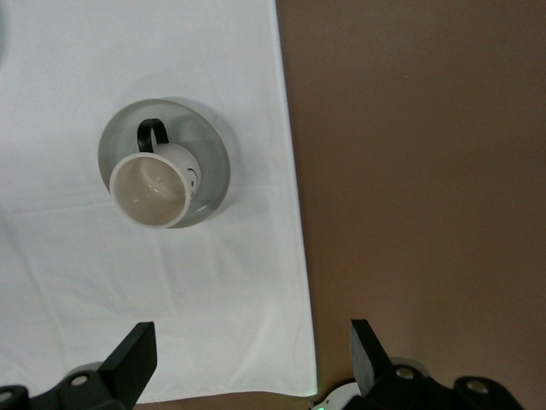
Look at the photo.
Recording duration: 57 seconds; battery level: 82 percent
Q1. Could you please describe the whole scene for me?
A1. A white mug with a black handle sits on a round gray plate, which rests on a white cloth. To the right of the cloth is a plain brown surface. Black gripper parts are visible along the bottom edge of the photo.

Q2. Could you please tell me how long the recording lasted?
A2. The recording lasted 57 seconds.

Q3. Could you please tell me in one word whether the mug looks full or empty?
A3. Empty

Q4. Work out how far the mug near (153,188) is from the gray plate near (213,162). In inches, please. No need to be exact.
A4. 4 inches.

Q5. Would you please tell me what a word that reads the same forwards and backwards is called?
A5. A word that reads the same forwards and backwards is called a palindrome.

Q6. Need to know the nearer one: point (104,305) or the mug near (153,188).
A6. The mug near (153,188).

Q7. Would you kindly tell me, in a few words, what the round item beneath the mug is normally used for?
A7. Serving or holding food

